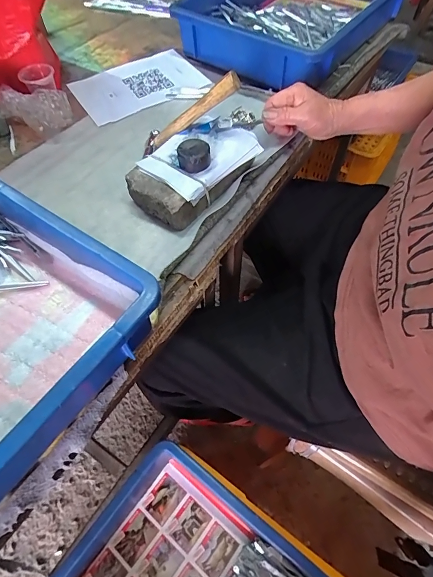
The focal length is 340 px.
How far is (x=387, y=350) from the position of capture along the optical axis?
28.0cm

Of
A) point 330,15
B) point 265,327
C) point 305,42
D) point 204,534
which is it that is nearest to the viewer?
point 265,327

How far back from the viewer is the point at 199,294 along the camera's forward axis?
0.41 m

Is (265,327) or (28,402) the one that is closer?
(28,402)

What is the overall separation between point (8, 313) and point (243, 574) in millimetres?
419

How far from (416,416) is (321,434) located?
3.81 inches

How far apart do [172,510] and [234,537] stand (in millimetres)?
93

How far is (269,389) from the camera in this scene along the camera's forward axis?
1.216 ft

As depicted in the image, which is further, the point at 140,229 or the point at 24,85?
the point at 24,85

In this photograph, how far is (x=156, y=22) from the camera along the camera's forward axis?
0.66m

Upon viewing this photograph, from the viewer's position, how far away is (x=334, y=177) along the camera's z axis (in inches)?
36.78

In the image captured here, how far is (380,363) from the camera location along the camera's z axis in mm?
318

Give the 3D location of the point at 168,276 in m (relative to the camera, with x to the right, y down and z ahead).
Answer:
(-0.053, -0.013, 0.375)

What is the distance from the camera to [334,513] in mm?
702

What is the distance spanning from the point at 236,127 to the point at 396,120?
19.5 centimetres

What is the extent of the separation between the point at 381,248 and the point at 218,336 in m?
0.21

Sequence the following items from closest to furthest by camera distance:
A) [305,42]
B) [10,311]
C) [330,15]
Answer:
[10,311]
[305,42]
[330,15]

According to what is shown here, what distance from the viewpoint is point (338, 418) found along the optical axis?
35.5cm

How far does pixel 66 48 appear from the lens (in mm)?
606

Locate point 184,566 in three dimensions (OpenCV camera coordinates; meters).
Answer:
(-0.043, 0.372, 0.458)

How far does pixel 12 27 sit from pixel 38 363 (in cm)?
46.2

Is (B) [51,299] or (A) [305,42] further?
(A) [305,42]

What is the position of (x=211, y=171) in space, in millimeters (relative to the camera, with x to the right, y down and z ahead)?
(-6, -137, 400)
